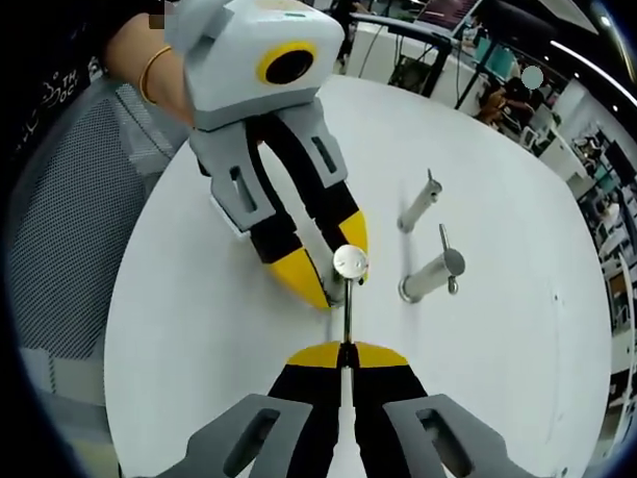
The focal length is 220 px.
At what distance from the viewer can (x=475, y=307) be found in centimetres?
17.4

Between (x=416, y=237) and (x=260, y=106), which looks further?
(x=416, y=237)

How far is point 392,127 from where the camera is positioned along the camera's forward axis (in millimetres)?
302

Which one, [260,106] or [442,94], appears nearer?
[260,106]

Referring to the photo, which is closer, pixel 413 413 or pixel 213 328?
pixel 413 413

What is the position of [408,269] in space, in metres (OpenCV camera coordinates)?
(0.082, 0.027, 0.188)

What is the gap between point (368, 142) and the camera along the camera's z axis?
27.2 centimetres

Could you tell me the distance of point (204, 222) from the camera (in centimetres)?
19.1

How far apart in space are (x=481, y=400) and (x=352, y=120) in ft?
1.290

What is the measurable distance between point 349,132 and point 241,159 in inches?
8.50

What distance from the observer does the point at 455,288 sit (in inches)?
4.59

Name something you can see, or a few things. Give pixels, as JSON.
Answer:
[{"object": "thin cotter pin", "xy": [346, 315]}]

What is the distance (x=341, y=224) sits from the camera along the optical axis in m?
0.133

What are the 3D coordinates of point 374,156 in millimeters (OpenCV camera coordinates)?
(68, -104, 258)

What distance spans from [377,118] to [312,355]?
0.346 meters

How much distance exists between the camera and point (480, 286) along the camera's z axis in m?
0.185

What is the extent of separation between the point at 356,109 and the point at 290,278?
31.6 cm

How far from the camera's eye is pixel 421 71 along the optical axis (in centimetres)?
141.4
